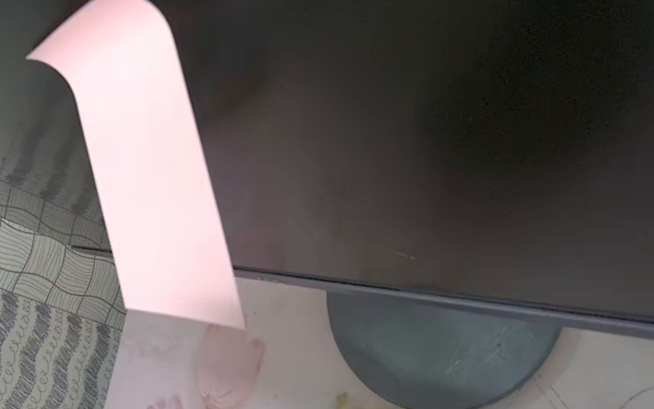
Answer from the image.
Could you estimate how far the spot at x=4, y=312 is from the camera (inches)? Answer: The camera is 25.3 in from the spot at x=4, y=312.
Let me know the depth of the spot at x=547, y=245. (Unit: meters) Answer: It's 0.187 m away.
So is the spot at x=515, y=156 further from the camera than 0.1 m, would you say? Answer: yes
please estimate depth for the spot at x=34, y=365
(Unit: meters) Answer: About 0.671 m.
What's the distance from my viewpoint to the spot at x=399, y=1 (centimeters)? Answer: About 9.4 cm.
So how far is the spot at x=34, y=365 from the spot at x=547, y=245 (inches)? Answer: That's roughly 28.2 in.
